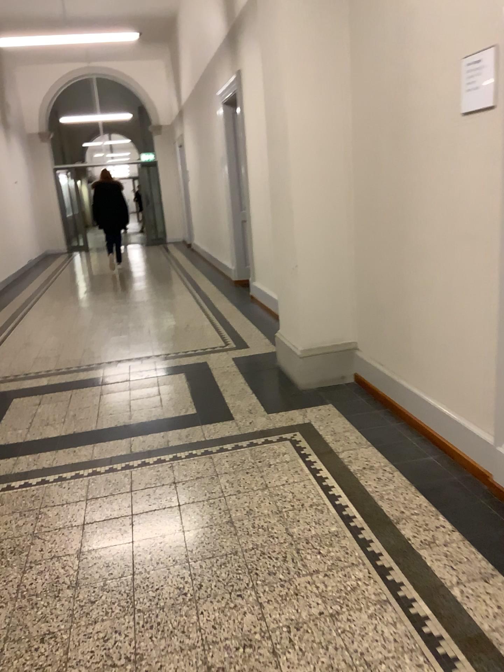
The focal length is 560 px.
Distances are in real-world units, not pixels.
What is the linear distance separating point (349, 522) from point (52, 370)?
115 inches

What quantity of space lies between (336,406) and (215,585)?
1.59 metres

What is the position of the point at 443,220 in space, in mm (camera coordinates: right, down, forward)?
(862, -484, 2498)

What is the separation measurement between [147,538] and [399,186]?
206 centimetres

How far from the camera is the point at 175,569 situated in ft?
6.61

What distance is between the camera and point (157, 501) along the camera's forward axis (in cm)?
248

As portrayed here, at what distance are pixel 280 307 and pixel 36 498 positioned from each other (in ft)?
6.02

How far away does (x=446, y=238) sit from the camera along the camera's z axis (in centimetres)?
250

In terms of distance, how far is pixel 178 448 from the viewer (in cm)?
298

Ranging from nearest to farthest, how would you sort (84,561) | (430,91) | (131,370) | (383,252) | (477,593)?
1. (477,593)
2. (84,561)
3. (430,91)
4. (383,252)
5. (131,370)

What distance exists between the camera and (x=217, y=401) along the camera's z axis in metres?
3.49

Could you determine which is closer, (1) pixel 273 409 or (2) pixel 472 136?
(2) pixel 472 136

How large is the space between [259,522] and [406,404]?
1.19 m

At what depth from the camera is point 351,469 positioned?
2590mm

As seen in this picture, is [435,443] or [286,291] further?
[286,291]

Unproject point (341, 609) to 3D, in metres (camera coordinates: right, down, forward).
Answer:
(0.28, 0.88, 1.76)

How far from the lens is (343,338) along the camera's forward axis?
3.74m

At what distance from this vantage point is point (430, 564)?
1909 millimetres

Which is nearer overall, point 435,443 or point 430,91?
point 430,91

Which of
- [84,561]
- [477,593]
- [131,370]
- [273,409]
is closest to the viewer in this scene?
[477,593]

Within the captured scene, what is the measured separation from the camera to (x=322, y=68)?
3238 mm

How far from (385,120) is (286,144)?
67 centimetres

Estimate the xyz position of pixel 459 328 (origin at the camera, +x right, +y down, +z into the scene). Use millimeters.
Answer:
(929, -2, 2488)
